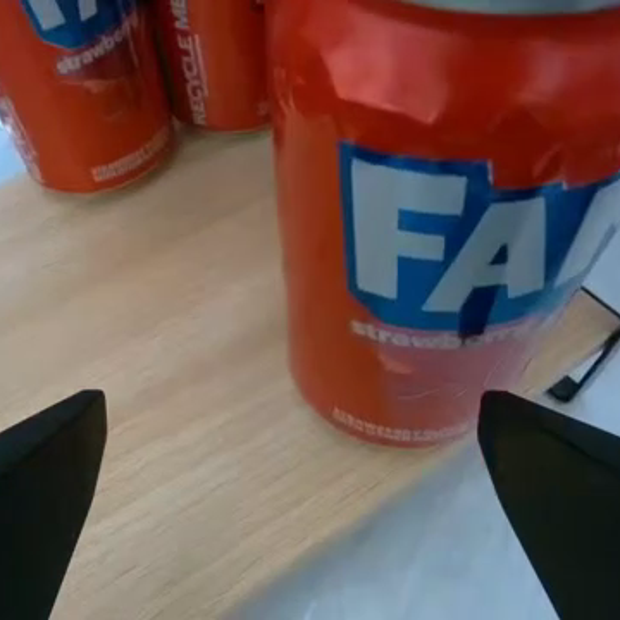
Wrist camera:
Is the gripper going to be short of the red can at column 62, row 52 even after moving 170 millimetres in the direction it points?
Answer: no
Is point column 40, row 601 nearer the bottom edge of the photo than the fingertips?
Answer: yes
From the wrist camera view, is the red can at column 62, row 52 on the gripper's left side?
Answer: yes
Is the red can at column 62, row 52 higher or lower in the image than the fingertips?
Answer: higher
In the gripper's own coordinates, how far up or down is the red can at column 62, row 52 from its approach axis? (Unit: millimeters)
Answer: up: 74
